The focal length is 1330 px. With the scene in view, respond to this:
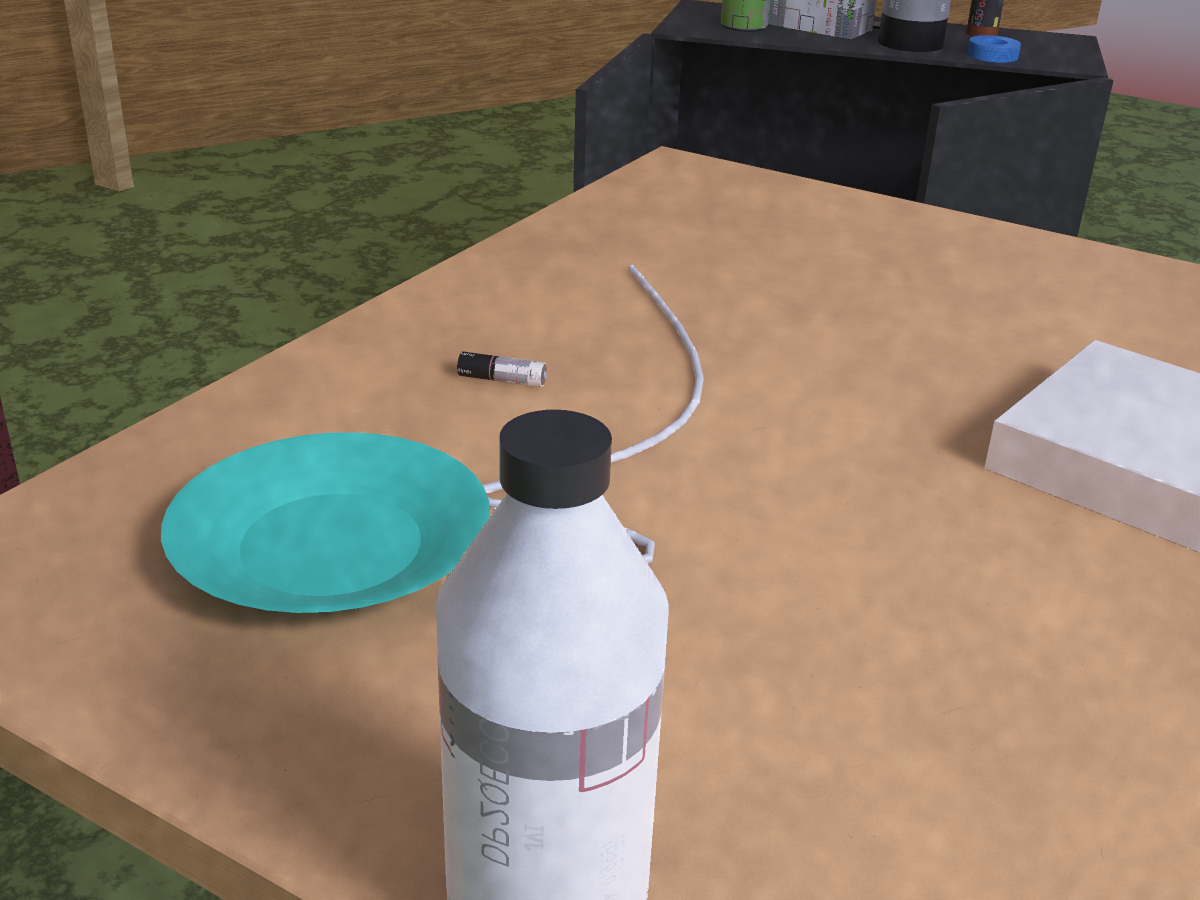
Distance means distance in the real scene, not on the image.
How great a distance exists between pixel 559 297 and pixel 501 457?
1.737 feet

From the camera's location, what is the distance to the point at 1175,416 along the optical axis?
695 mm

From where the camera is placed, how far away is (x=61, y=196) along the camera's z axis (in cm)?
360.1

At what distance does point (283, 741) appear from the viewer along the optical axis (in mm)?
511

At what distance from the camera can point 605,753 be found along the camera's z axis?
0.373 meters

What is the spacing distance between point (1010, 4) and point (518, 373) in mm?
5307

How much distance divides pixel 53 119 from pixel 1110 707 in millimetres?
3782

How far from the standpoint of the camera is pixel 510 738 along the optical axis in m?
0.366

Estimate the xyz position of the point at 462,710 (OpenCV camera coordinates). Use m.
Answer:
(-0.039, 0.073, 0.373)

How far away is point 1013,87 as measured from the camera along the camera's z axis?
1947mm

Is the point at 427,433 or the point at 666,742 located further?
the point at 427,433

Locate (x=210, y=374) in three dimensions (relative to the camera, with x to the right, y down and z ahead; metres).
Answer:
(-0.808, -0.157, 2.758)

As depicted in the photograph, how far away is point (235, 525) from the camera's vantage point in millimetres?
623

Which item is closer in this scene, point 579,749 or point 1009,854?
point 579,749

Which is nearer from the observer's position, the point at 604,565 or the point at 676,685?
the point at 604,565

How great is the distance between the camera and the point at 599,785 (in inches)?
14.89

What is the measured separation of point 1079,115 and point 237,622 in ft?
4.736
